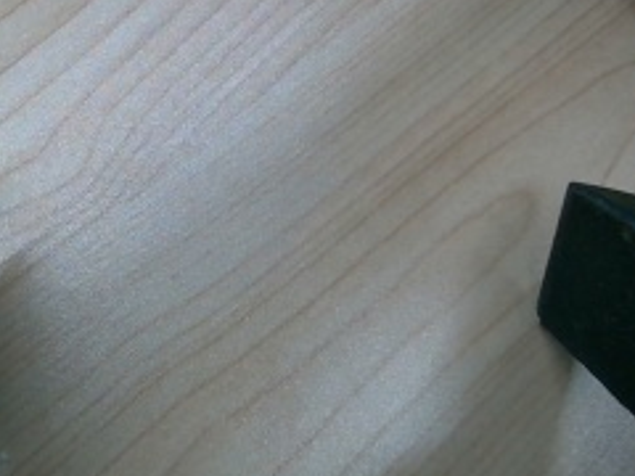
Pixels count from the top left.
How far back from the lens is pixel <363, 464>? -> 0.09m
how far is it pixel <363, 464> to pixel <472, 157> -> 0.06m
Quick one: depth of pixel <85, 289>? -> 0.09m
